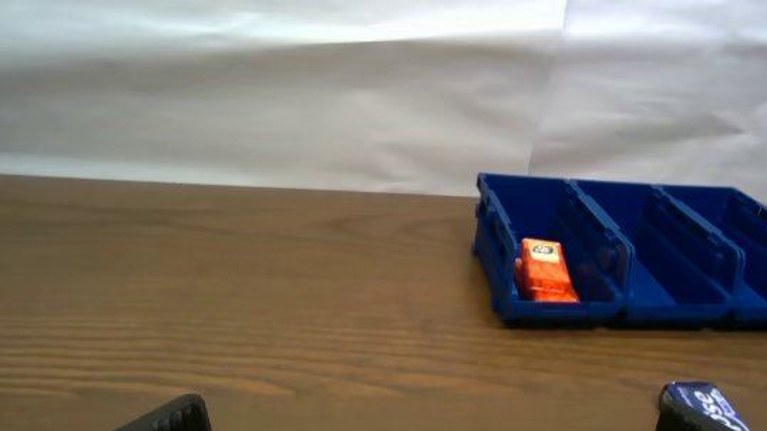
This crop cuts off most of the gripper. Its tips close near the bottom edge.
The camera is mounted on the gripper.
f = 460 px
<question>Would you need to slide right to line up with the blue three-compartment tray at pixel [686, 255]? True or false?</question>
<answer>true</answer>
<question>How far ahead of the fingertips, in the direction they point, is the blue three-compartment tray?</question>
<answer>33.9 centimeters</answer>
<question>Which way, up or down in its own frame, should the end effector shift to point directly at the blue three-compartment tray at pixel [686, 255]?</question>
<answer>down</answer>
